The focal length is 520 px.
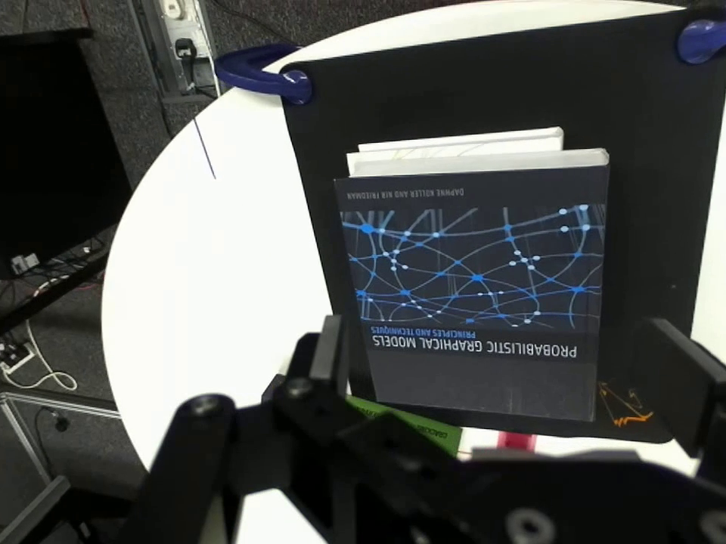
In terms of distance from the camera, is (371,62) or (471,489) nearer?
(471,489)

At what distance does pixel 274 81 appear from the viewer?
468 mm

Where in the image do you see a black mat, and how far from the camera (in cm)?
[673, 190], 42.1 cm

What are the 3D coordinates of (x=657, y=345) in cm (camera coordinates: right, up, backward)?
(8.3, -2.1, -14.2)

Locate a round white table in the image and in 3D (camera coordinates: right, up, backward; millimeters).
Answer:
[197, 287], at (-208, -20, -662)

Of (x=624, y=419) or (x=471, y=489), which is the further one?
(x=624, y=419)

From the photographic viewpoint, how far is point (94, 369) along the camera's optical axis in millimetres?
2076

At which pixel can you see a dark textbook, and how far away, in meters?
[476,265], 0.422 meters

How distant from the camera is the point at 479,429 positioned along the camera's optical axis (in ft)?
2.050

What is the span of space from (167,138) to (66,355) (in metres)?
1.134

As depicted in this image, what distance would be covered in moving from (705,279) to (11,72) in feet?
4.622

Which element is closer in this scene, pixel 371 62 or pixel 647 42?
pixel 647 42

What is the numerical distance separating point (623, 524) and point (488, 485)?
19 mm

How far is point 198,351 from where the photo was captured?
2.360 feet

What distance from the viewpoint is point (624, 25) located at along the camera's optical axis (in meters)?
0.377

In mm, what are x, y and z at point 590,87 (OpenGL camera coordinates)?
(181, 147, -404)

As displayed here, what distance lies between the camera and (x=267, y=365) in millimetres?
689

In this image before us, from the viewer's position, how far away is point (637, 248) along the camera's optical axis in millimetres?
455

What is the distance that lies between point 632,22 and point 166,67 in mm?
1285

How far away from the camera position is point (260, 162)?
542 millimetres
